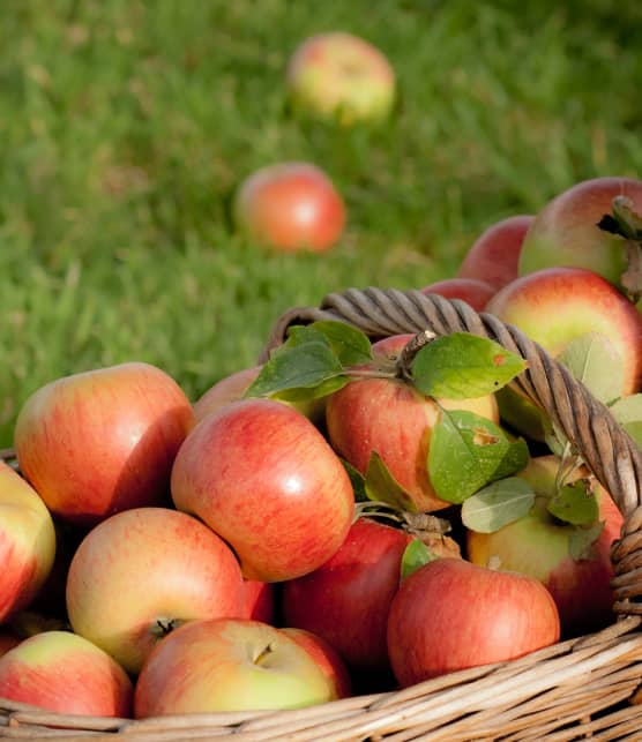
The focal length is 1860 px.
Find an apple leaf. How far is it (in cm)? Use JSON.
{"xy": [464, 367], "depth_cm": 80.5}
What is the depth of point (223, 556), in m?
0.794
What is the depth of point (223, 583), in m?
0.788
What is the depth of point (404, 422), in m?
0.822
